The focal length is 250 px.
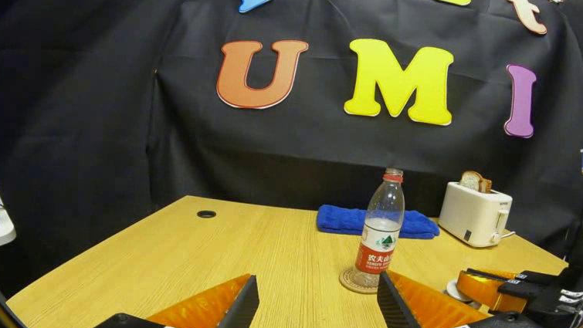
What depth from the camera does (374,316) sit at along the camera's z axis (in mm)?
256

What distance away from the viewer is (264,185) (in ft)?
2.475

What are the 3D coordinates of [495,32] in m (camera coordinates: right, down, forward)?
(0.722, -0.584, 0.547)

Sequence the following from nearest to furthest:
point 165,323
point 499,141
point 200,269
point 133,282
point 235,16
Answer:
1. point 165,323
2. point 133,282
3. point 200,269
4. point 499,141
5. point 235,16

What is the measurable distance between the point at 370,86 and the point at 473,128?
1.183ft

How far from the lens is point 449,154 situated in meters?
0.629

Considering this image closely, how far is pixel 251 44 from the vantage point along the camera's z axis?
2.433ft

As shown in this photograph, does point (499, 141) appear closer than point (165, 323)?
No

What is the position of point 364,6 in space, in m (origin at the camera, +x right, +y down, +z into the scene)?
(0.221, -0.616, 0.654)

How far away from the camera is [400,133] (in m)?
0.661

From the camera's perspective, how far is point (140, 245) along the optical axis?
38.8 centimetres

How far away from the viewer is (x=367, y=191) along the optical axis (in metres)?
0.693

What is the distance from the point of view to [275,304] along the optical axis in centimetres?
28.5

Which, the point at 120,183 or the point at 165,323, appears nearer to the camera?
the point at 165,323

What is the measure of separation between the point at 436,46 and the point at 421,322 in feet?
2.789

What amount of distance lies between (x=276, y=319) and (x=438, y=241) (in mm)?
468

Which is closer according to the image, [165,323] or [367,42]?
[165,323]

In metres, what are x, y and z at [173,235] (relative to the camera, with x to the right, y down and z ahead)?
(-0.254, 0.166, 0.460)

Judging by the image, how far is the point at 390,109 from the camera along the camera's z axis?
66.2 centimetres

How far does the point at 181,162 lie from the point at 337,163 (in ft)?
1.697

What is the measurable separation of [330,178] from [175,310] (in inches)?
25.26

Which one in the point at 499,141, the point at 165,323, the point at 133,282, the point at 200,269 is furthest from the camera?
the point at 499,141

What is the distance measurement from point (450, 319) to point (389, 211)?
0.257 metres
